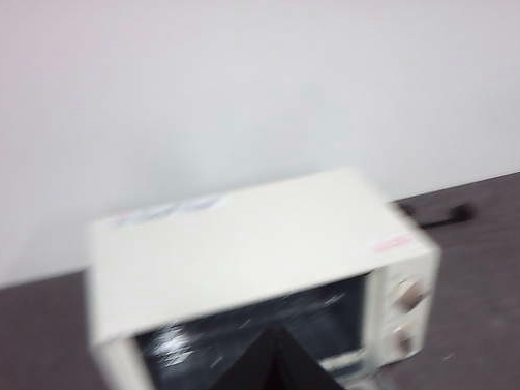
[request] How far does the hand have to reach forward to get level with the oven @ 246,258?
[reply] 37.1 centimetres forward.
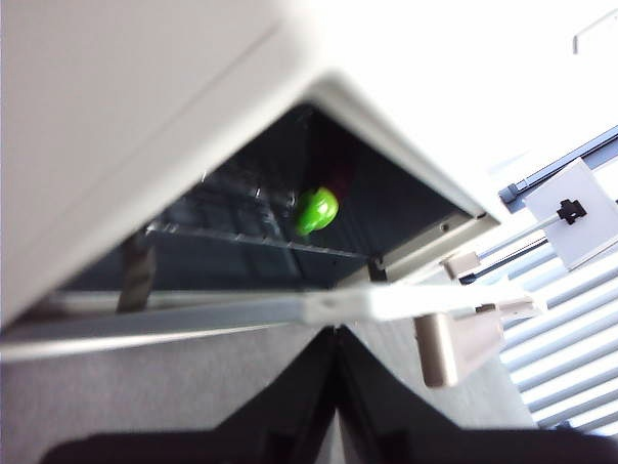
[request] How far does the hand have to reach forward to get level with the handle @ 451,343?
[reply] 5.0 centimetres forward.
